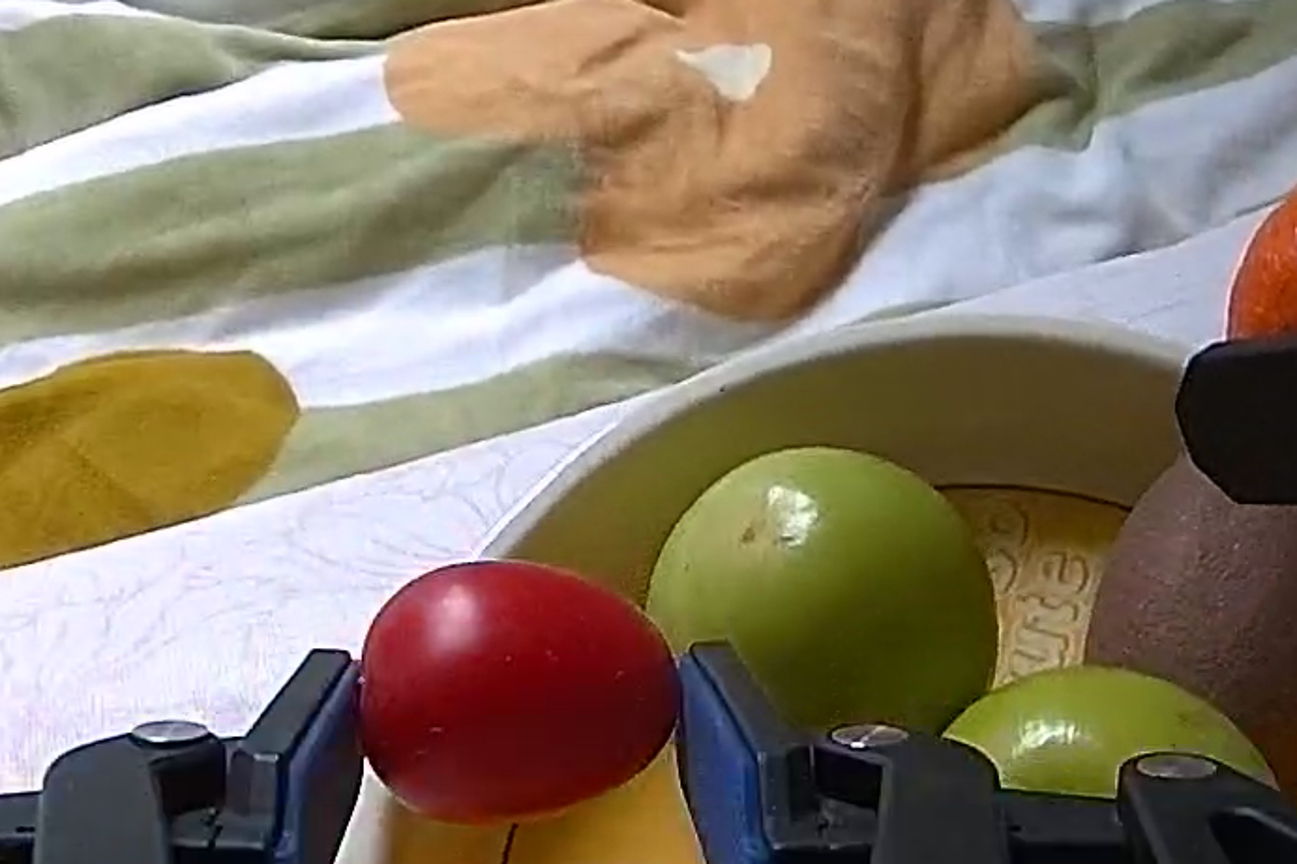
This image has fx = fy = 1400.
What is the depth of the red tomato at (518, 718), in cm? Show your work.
True size ~ 2.7 cm
Edges: (518, 563), (518, 819)
Apparent size = 819 - 563 = 256 px
Depth = focal length * true size / apparent size = 1400 * 2.7 / 256 = 14.8 cm
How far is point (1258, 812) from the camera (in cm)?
8.8
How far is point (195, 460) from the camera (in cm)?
47.2
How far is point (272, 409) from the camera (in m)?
0.488
